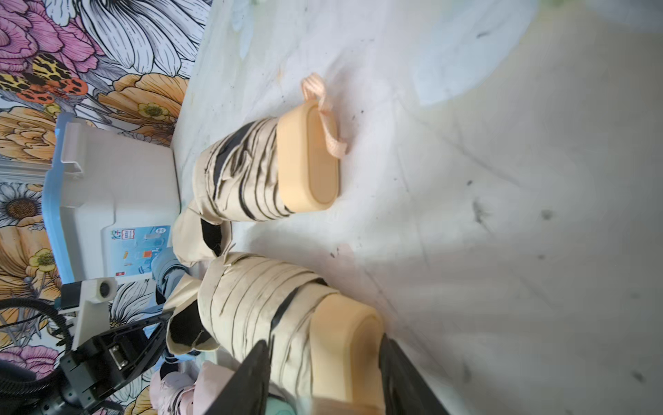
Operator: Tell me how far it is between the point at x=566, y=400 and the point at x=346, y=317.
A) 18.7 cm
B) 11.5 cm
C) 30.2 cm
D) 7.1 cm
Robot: D
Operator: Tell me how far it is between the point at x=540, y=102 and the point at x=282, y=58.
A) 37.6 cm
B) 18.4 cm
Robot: B
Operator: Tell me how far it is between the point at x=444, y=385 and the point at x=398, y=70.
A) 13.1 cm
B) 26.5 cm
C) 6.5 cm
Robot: A
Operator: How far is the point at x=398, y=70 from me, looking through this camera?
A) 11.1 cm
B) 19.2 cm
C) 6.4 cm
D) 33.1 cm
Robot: A
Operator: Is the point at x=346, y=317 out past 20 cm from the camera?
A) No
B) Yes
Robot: A
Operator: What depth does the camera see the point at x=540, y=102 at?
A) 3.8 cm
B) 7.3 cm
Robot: B
